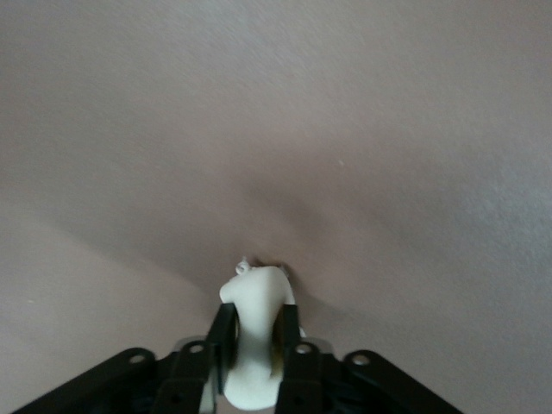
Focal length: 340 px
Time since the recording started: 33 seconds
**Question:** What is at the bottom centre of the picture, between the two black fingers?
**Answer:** It is a smooth, rounded white object with a small knob at its top end.

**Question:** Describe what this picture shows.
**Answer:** A black two-fingered gripper holds a smooth white object over a plain, pale greyish surface.

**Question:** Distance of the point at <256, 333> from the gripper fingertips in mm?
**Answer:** 24 mm

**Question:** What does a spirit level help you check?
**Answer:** Whether a surface is level or upright

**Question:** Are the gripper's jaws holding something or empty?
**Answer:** Holding something

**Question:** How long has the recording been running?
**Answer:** 33 seconds

